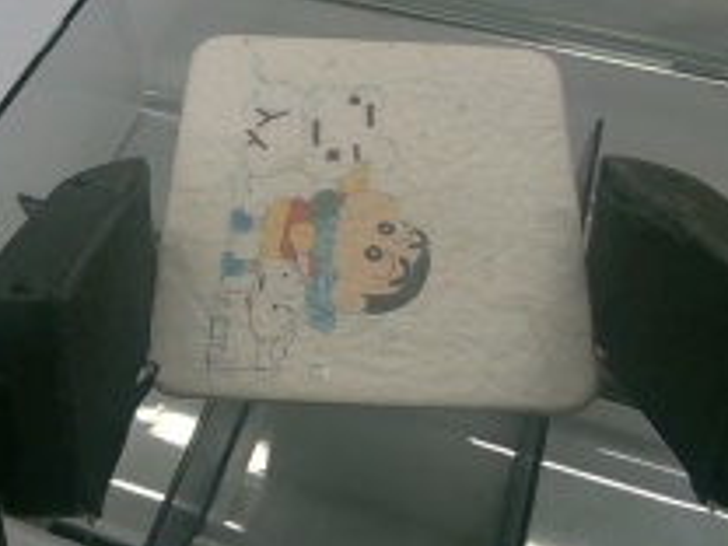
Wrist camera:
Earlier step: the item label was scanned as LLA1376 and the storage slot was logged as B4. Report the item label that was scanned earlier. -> LLA1376
Which one is less deep in the scene, the surface at x=323, y=432 or the square card at x=376, y=222? -> the square card at x=376, y=222
Is the surface at x=474, y=159 nearer than 6.8 cm to the camera or not? Yes or no? -> no
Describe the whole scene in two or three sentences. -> A pale, square piece with rounded corners sits between two black gripper fingers, with a cartoon drawing of a dark-haired child and white characters turned on its side. Below and behind it are clear, glass-like surfaces with dark bars and bright reflections.
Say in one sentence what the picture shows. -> The picture shows a pale square piece with a sideways cartoon drawing on it, between two black gripper fingers and above a shiny, glass-like surface.
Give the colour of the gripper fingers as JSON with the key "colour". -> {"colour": "black"}
